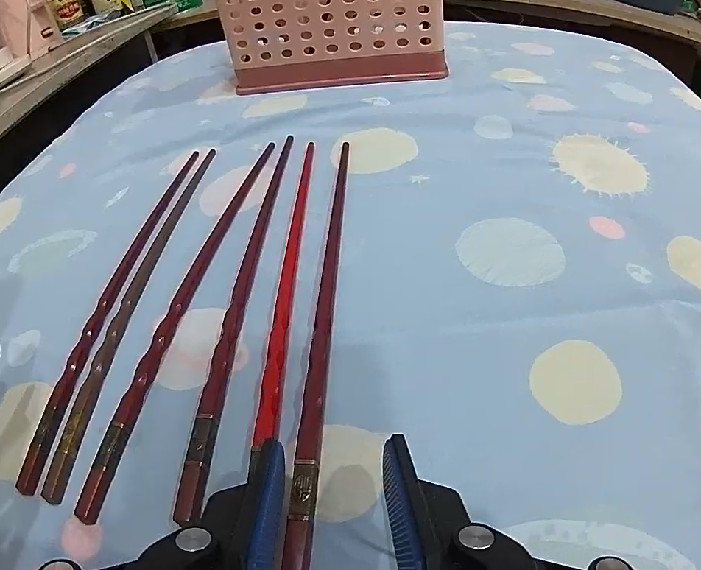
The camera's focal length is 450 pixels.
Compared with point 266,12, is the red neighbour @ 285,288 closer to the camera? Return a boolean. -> True
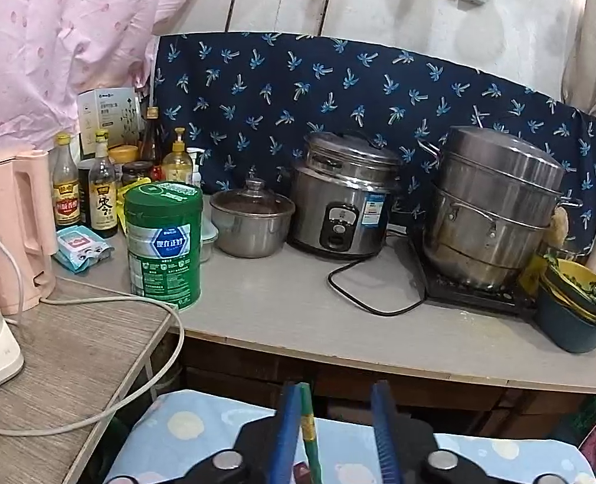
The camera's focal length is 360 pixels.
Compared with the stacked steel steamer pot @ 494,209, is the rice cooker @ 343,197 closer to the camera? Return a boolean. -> False
